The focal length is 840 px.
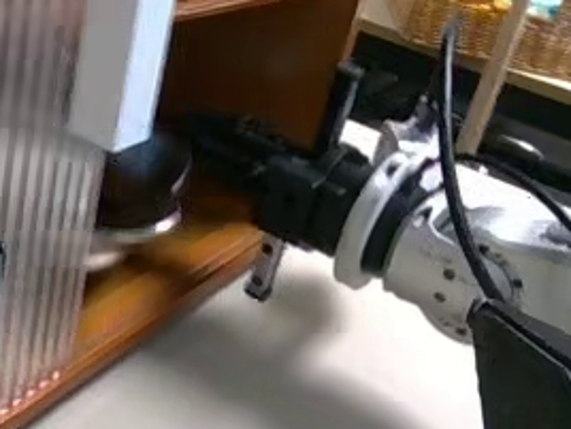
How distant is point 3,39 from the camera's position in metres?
0.22

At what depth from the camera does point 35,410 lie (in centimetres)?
32.5

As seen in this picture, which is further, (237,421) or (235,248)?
(235,248)

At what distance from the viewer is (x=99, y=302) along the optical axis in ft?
1.27

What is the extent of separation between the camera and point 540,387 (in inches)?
3.77

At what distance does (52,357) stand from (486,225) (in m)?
0.19

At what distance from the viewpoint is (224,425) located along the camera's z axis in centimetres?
37.1

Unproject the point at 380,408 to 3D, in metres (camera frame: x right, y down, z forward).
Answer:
(0.045, 0.094, 0.410)

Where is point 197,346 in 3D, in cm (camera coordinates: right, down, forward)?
(-4.4, 6.5, 41.2)

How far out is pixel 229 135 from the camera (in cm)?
43.6

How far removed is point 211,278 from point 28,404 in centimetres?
14.4

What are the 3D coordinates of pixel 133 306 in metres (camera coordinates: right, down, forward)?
(-0.072, 0.043, 0.391)

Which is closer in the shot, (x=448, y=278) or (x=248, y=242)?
(x=448, y=278)

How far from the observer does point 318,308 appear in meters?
0.47

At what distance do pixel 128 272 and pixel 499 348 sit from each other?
1.075ft

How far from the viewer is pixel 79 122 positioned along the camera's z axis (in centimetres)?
26.1

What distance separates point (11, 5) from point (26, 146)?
47mm

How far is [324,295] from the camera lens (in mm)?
487

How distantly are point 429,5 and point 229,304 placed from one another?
75.2cm

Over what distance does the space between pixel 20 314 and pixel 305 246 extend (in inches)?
6.52
